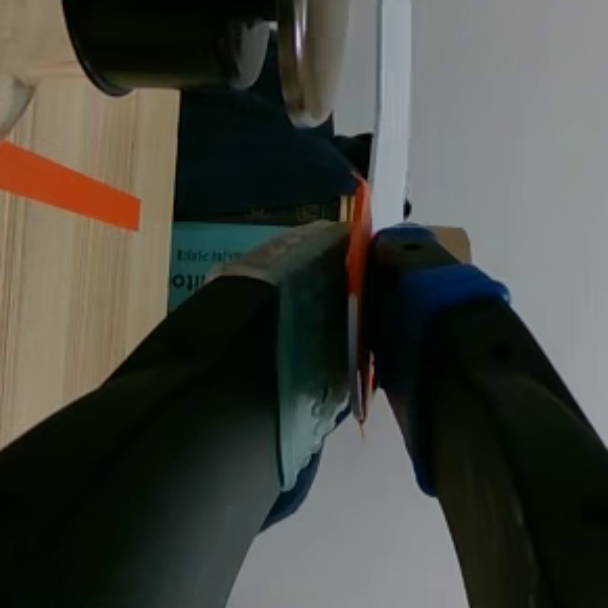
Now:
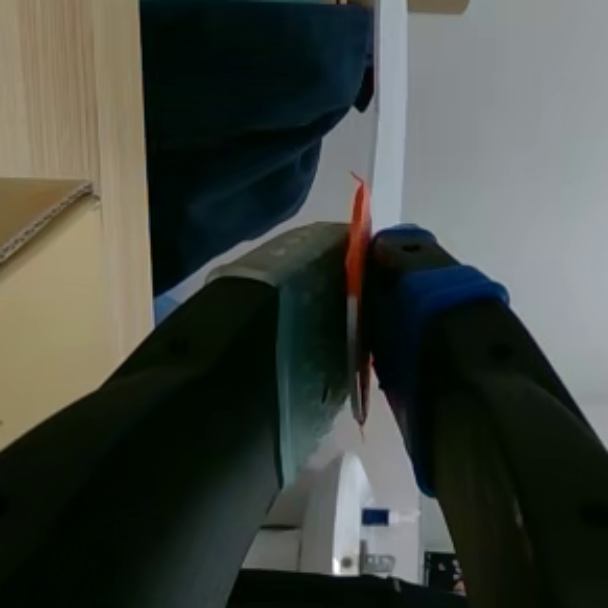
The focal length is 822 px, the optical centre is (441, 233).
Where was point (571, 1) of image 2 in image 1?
[562, 293]
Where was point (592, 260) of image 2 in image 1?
hidden
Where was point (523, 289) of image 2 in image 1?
hidden
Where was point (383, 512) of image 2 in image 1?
out of view
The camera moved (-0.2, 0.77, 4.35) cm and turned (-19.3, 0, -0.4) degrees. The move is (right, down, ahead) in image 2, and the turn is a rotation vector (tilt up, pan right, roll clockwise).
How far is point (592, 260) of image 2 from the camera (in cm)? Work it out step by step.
In image 1: hidden, so can't triangulate
Depth ≈ 180.7 cm
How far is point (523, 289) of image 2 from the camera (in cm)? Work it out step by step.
In image 1: hidden, so can't triangulate
Depth ≈ 194.6 cm
